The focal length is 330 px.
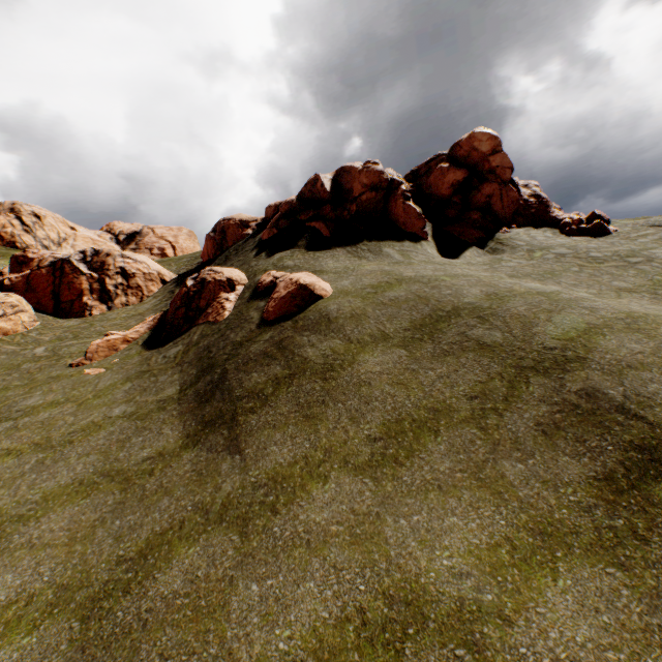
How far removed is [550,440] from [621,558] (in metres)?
2.48

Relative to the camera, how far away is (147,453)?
9.97 meters

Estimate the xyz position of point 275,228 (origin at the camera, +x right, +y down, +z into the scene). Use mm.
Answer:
(-3892, -7239, 23281)

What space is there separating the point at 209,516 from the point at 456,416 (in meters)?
6.46

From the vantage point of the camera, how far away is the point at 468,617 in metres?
5.14

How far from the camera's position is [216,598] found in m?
5.86

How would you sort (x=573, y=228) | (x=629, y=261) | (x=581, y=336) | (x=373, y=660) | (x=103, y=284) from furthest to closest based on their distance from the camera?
(x=103, y=284) > (x=573, y=228) > (x=629, y=261) > (x=581, y=336) > (x=373, y=660)

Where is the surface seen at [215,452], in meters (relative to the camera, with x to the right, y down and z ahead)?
(-3.17, 3.34, 9.09)

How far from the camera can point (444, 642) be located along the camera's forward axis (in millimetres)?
4926

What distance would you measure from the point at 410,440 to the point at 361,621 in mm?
3867

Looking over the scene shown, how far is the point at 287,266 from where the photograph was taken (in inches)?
714

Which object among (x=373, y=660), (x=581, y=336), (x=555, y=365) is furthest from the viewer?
(x=581, y=336)

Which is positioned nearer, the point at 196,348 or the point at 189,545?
the point at 189,545

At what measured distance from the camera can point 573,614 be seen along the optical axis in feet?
16.8

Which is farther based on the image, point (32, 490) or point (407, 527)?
point (32, 490)

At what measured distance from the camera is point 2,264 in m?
34.0

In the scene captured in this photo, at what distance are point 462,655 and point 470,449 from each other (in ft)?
12.9

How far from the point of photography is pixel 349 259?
729 inches

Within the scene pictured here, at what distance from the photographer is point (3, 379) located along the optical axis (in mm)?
16984

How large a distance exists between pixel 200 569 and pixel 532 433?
7840mm

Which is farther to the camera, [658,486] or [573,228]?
[573,228]

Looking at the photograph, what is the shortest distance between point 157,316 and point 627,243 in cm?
2908

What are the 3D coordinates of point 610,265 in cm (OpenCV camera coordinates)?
(1475, -346, 1745)
